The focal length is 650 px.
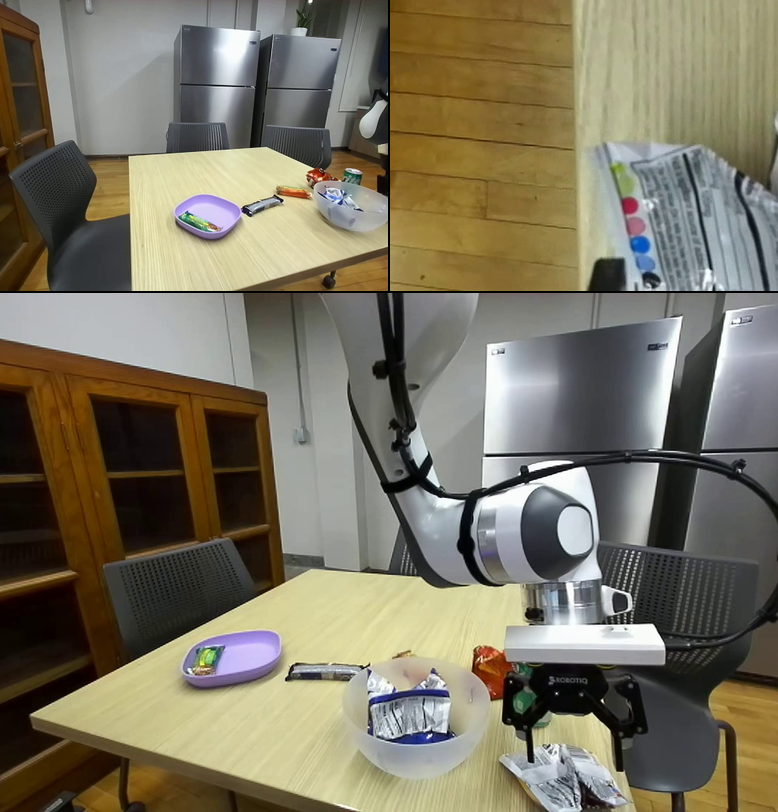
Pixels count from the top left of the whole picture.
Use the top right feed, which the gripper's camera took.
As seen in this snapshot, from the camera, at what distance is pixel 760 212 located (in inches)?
6.30

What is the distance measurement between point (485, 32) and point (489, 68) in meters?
0.051

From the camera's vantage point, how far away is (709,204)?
163 mm

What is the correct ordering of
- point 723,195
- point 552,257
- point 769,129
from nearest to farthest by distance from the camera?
1. point 723,195
2. point 769,129
3. point 552,257

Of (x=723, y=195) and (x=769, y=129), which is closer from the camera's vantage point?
(x=723, y=195)

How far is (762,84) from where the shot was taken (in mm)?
196

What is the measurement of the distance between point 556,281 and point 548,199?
126 millimetres

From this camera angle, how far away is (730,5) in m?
0.198

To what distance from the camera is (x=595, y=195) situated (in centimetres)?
21.0

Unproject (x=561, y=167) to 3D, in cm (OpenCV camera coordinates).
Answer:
(-3.1, 3.4, 97.3)

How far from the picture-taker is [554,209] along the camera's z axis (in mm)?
978

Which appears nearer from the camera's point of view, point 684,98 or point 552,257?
point 684,98

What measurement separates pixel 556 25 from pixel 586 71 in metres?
0.775

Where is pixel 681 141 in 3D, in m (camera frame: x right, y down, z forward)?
(0.031, -0.001, 0.203)

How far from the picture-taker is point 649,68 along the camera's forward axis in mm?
205

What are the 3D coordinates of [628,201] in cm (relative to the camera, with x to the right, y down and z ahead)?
(1.2, 1.5, 17.0)

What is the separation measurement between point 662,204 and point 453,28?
88.8 centimetres

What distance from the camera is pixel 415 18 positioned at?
1.027m

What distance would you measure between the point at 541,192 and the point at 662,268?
32.26 inches

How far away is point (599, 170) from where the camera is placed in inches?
6.66

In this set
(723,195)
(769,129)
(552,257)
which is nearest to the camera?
(723,195)

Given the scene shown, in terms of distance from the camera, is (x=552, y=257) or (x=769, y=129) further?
(x=552, y=257)
